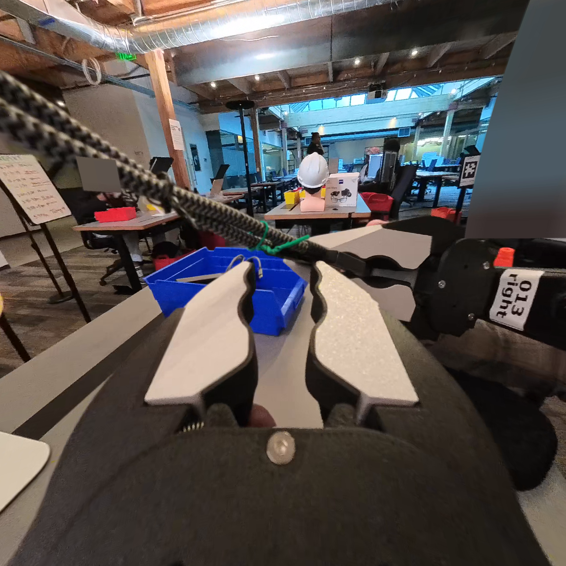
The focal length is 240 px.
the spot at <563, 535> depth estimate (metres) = 0.192
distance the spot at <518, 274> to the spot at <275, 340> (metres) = 0.341
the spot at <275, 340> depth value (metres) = 0.433
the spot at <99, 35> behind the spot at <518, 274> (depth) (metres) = 2.787
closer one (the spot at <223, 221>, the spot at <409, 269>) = spot at <223, 221>
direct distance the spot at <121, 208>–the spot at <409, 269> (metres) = 2.737
